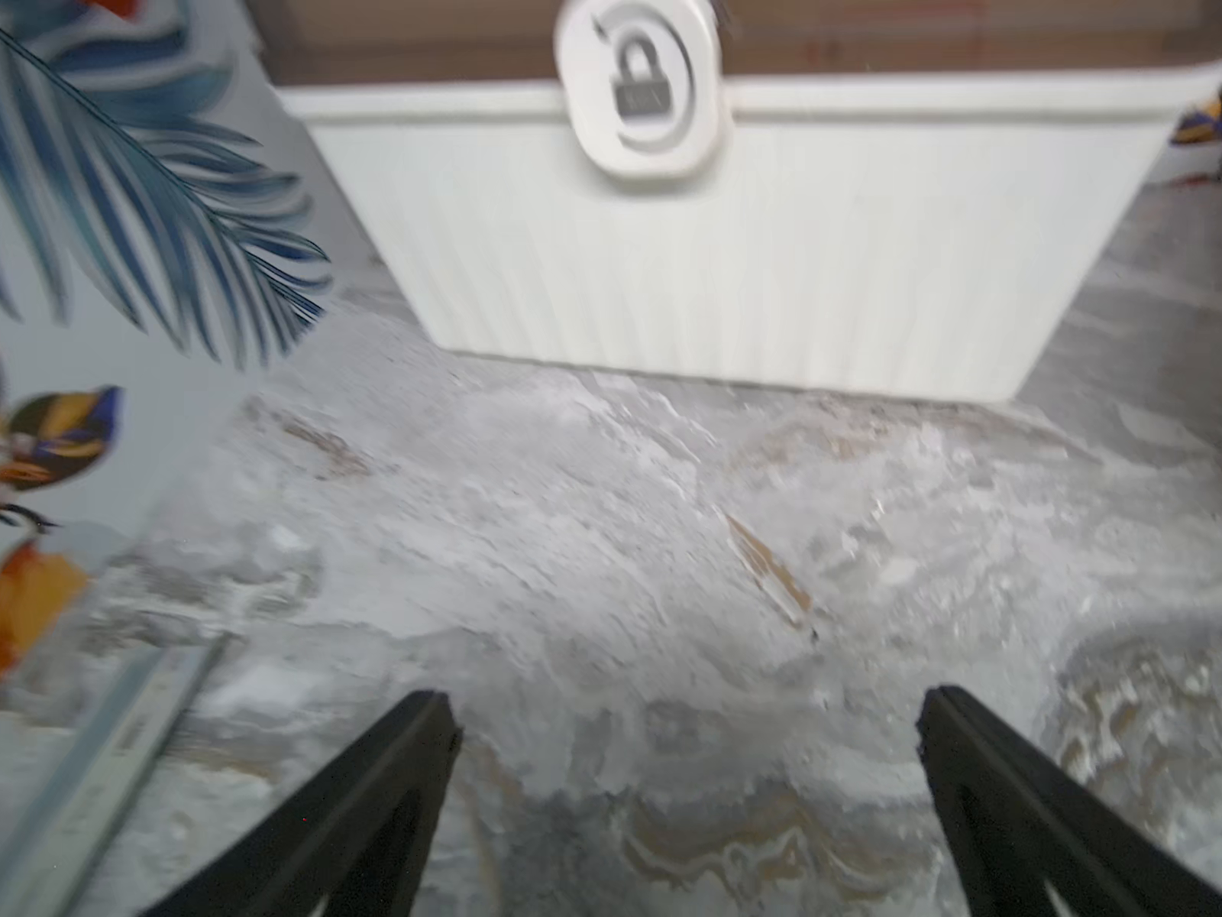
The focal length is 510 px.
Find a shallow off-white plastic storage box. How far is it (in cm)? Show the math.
Position in the image: (877, 246)
Opposite edges: (350, 200), (1129, 200)
Size in the image = 1129 − 350 = 779 px
True size ≈ 29.4 cm
Distance from the camera = focal length × true size / size in the image = 510 × 29.4 / 779 = 19.2 cm
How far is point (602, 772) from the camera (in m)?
0.157
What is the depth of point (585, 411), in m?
0.261
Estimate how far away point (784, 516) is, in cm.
21.1
